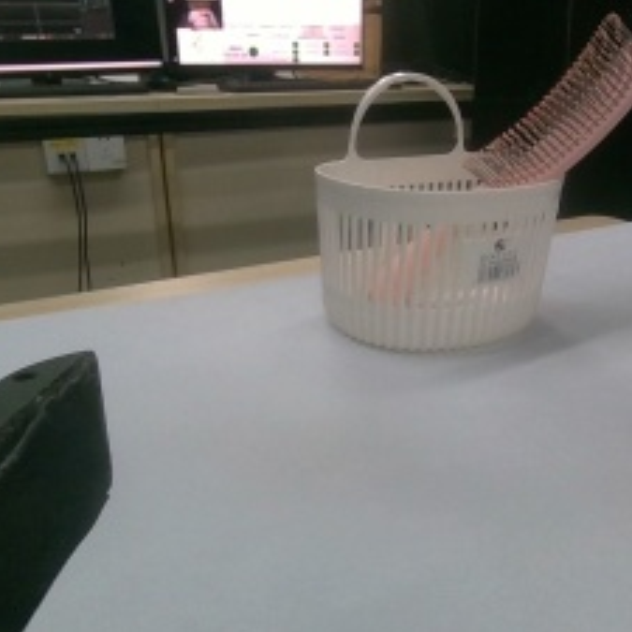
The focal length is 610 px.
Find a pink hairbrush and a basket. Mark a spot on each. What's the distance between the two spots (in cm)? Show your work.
Pink hairbrush: at (577, 116), depth ≈ 37.5 cm
Basket: at (431, 240), depth ≈ 34.2 cm
Gap in the image plane ≈ 12.6 cm
Depth gap = 37.5 - 34.2 = 3.3 cm
Total distance = √(gap in the image plane² + depth gap²) = √(12.6² + 3.3²) = 13.0 cm
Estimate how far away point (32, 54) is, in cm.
155.0
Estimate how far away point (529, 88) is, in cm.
128.3
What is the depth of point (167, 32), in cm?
164.9
